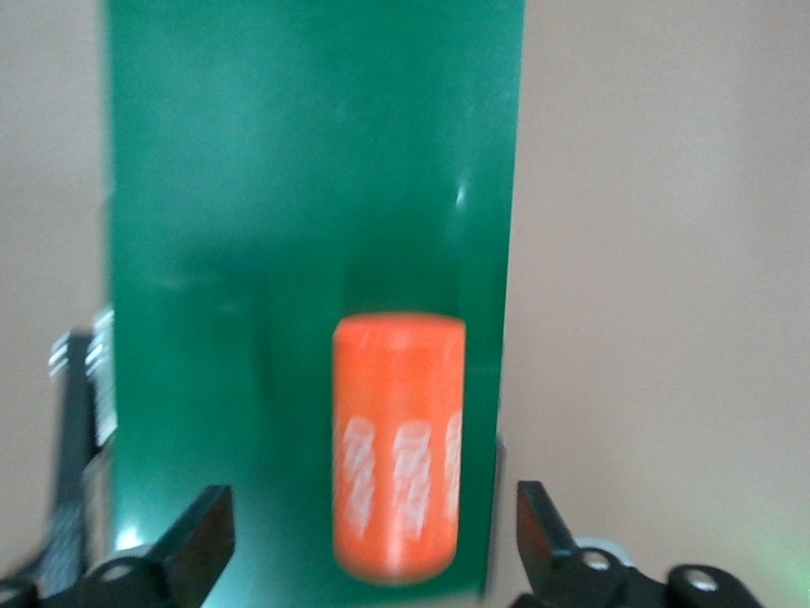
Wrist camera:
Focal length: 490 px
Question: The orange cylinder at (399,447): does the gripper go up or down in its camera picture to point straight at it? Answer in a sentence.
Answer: For the jaws to point directly at the orange cylinder at (399,447), the camera frame direction is up.

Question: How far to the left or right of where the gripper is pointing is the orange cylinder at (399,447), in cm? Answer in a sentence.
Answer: To be in line with the orange cylinder at (399,447), the fingertips should slide 0.7 cm to the right.

